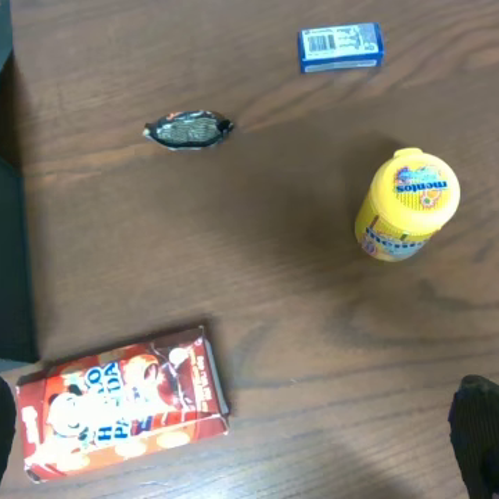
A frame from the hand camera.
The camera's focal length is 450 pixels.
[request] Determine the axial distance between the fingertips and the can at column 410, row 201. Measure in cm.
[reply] ~20.7 cm
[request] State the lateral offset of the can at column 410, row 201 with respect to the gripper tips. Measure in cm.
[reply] right by 11.6 cm
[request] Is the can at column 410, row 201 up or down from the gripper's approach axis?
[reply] down
